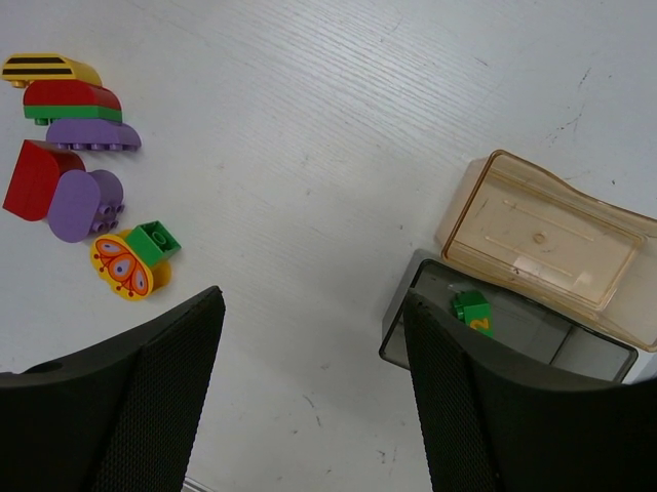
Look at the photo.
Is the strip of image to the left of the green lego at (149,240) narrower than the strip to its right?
yes
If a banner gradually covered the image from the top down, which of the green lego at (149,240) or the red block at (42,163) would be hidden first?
the red block
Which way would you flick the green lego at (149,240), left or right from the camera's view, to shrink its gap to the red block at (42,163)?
left
